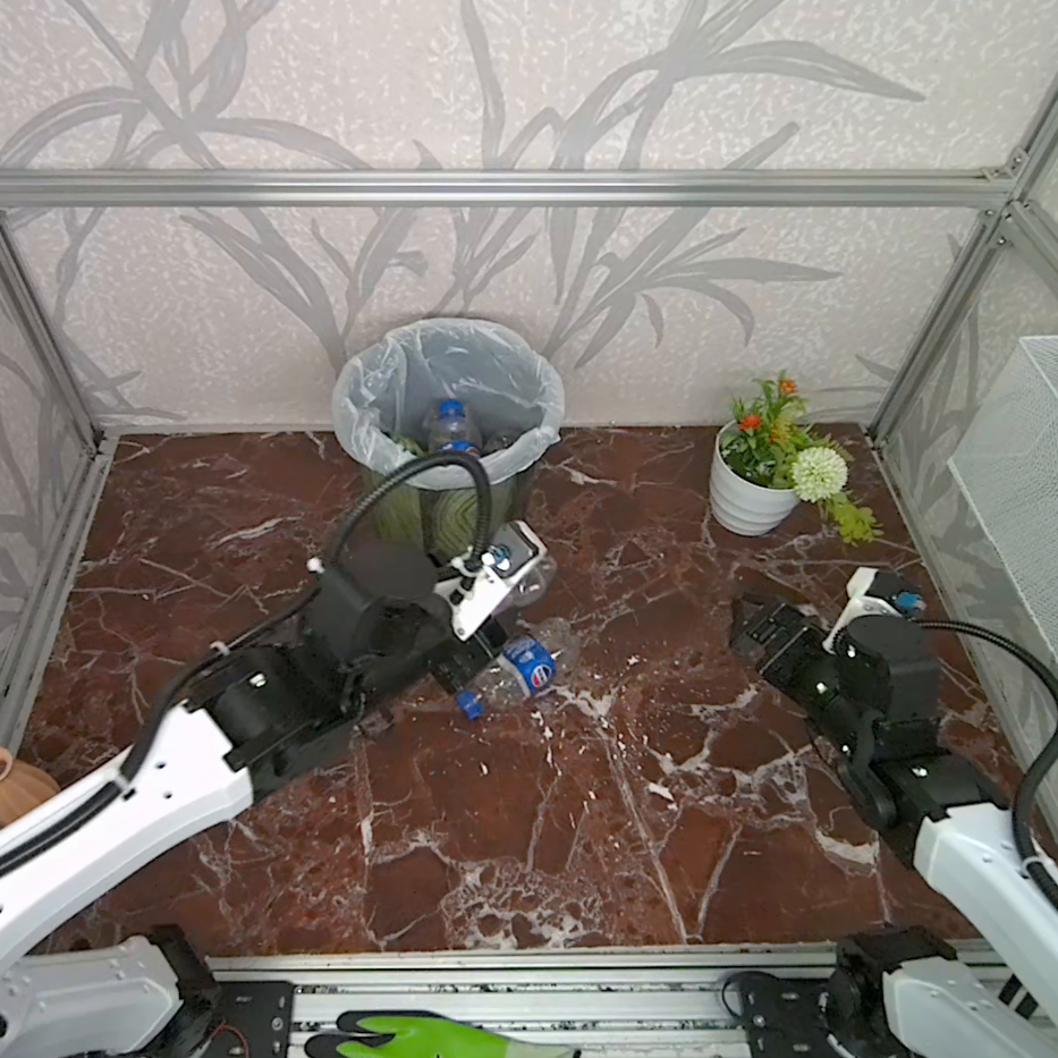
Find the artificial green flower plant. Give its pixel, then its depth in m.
(772, 436), 1.009 m
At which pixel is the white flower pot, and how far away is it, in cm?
(746, 506), 105.3 cm
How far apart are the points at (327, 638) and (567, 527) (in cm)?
64.4
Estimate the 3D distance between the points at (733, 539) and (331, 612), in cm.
74.7
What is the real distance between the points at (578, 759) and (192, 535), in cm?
57.8
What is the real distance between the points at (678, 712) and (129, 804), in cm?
66.1
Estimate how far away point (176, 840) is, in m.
0.485
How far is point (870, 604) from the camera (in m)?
0.736
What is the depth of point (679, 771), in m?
0.907
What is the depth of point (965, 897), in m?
0.545
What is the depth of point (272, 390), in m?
1.214
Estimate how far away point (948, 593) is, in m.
1.110
